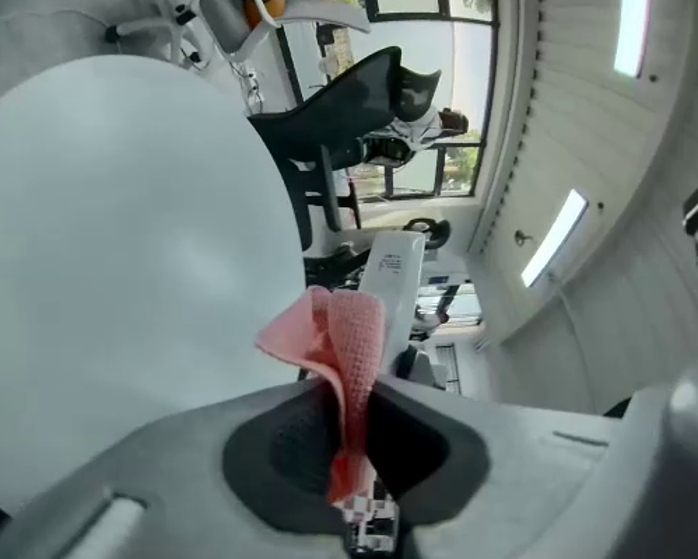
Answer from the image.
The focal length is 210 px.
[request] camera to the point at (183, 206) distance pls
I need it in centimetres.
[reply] 16.0 cm
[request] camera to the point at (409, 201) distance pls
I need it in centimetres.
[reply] 340.1 cm
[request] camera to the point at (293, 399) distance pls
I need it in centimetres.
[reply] 7.6 cm
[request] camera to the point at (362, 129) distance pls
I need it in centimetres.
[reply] 86.3 cm
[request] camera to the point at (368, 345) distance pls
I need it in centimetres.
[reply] 9.4 cm
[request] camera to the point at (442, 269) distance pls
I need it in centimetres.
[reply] 434.1 cm
